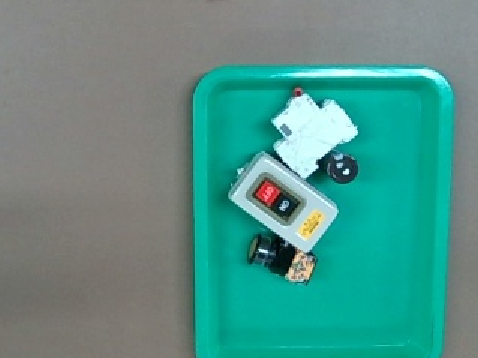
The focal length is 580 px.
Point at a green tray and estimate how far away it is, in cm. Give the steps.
Position in the image: (370, 310)
Opposite edges: (195, 223), (447, 223)
Apparent size = 447 - 195 = 252 px
Physical size ~ 26.1 cm
Distance = focal length * physical size / apparent size = 580 * 26.1 / 252 = 60.1 cm
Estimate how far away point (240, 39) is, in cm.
60.1
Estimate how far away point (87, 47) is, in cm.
60.1
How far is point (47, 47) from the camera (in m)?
0.601
